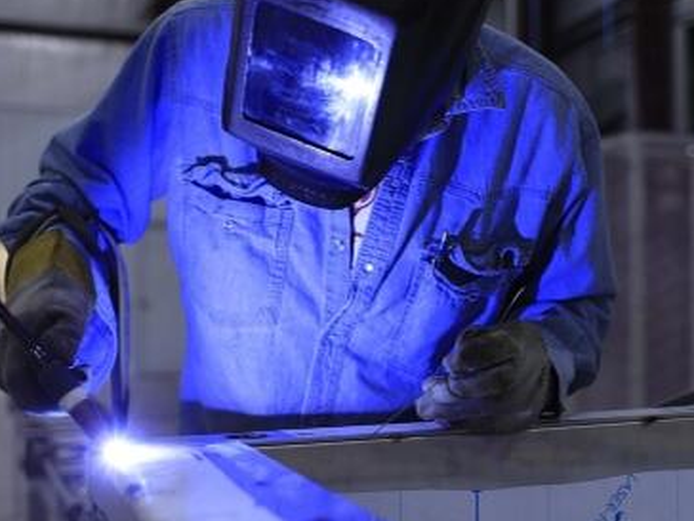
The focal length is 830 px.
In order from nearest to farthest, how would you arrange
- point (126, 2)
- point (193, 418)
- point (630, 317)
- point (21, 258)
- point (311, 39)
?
point (311, 39) → point (21, 258) → point (193, 418) → point (630, 317) → point (126, 2)

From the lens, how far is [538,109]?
1.13 metres

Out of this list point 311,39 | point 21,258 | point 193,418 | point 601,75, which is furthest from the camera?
point 601,75

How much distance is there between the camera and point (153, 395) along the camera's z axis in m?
3.70

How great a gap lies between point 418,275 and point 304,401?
0.23m

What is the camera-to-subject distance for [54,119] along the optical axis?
8.34 meters

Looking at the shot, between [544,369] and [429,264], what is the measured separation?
0.79ft

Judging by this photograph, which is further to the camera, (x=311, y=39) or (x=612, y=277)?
(x=612, y=277)

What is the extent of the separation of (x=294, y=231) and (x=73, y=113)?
26.3 ft

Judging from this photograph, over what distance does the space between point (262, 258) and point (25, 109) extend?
25.9 feet

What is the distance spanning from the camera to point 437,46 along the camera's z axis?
2.35 ft

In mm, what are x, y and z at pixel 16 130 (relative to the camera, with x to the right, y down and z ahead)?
(-3242, -1271, 8199)

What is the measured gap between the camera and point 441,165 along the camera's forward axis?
111 centimetres

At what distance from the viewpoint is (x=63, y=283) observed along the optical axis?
0.92 metres

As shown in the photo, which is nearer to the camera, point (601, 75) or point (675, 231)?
point (675, 231)

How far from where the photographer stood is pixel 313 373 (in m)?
1.12

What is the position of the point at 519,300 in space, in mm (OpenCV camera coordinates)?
(242, 56, 1170)

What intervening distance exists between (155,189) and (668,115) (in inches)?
187

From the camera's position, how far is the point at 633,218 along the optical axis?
3897 millimetres

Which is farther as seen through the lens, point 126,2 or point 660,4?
point 126,2

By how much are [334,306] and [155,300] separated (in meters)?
5.39

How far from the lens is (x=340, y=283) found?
1.10 m

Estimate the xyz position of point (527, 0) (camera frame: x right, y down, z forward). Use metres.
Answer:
(0.40, -0.58, 1.87)
